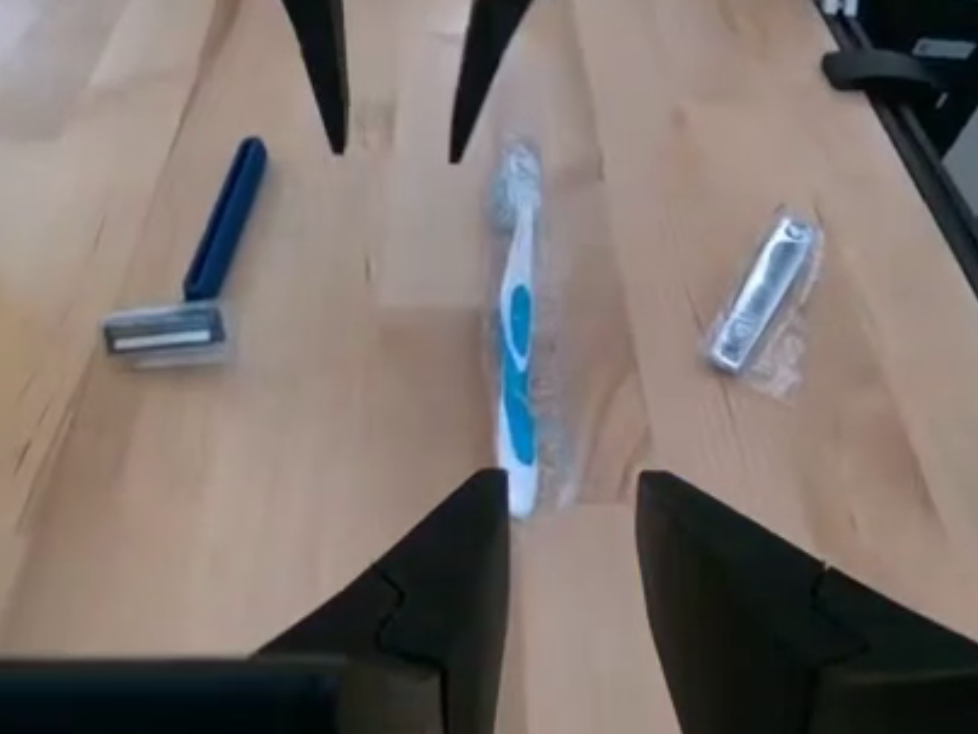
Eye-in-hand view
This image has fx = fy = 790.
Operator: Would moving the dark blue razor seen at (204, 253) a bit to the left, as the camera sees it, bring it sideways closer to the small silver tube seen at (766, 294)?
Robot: no
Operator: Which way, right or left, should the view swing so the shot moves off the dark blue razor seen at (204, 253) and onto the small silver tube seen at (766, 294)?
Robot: right
